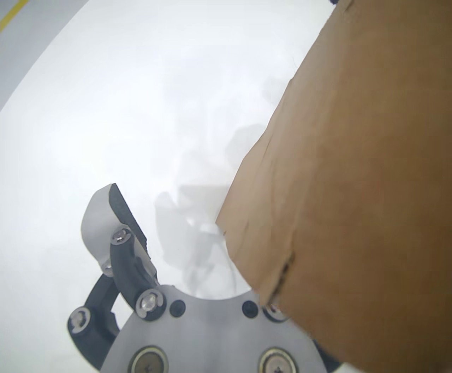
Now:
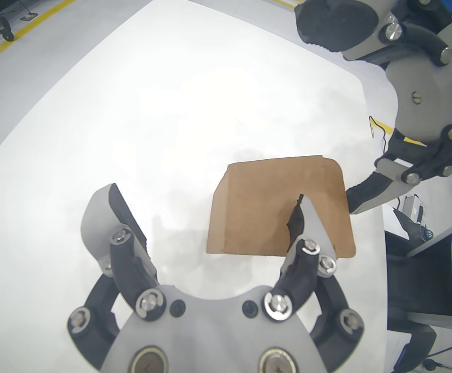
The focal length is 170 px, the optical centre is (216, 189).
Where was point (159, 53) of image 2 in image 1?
out of view
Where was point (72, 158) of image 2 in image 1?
[94, 96]
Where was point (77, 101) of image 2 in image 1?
[104, 29]
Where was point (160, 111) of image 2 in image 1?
[197, 46]
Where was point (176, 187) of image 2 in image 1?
[201, 144]
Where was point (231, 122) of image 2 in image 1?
[285, 68]
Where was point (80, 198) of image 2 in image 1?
[99, 142]
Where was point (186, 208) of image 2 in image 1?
[210, 172]
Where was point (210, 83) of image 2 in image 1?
[267, 12]
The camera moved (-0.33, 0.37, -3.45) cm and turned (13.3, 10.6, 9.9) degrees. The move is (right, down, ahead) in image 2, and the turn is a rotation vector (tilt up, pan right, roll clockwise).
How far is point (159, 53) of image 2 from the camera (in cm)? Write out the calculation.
Match in image 1: out of view, so can't triangulate
Depth: about 31.0 cm
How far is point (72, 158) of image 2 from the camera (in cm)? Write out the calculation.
Match in image 1: (94, 96)
Lens distortion: too large to triangulate
Depth: about 20.9 cm
